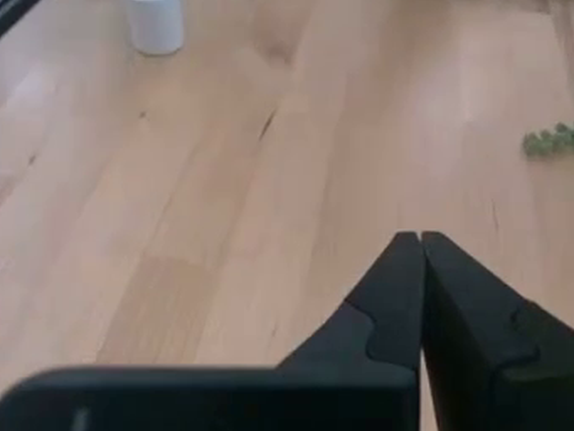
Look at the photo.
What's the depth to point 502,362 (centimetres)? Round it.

I'd say 6 centimetres.

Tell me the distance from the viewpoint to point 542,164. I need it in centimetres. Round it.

Approximately 38 centimetres.

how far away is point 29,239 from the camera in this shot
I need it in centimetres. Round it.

I'd say 34 centimetres.

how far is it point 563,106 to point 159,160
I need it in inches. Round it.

12 inches

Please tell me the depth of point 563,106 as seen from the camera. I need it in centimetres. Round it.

Roughly 42 centimetres from the viewpoint.

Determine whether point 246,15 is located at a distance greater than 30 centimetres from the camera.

Yes

